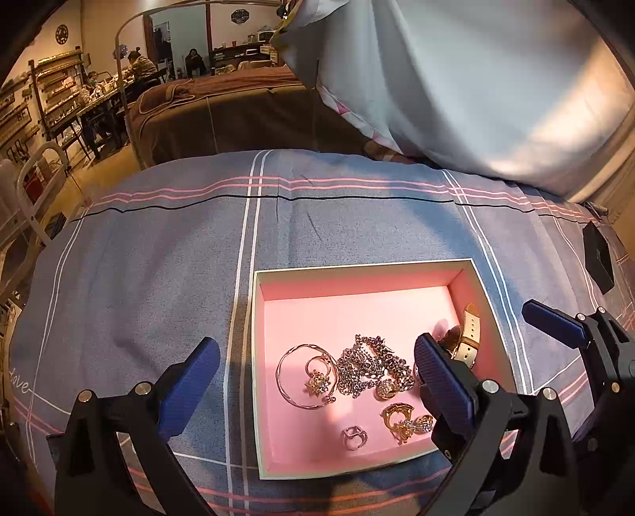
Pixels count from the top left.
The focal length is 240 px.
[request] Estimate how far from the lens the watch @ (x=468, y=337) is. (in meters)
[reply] 0.146 m.
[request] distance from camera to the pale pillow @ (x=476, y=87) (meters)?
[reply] 0.250 m.
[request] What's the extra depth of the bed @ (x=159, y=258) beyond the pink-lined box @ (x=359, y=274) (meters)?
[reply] 0.035 m.
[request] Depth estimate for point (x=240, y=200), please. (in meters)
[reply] 0.279 m.
